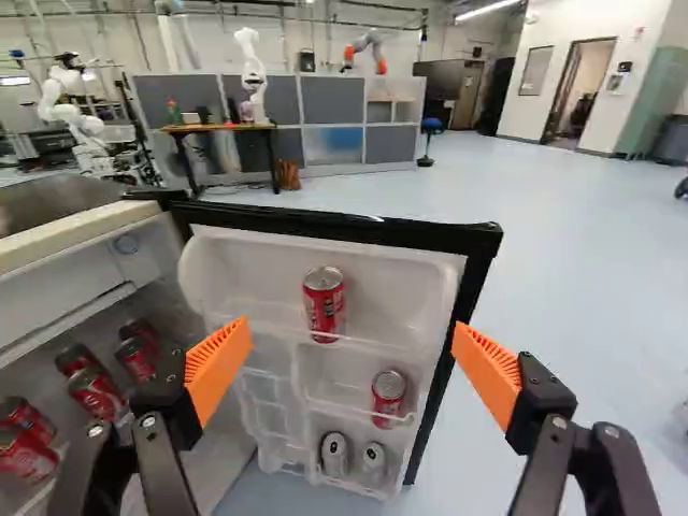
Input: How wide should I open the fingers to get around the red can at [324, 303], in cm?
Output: 5.2cm
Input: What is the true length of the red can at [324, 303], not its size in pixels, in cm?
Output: 11.1cm
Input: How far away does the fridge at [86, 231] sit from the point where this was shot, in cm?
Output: 31.7cm
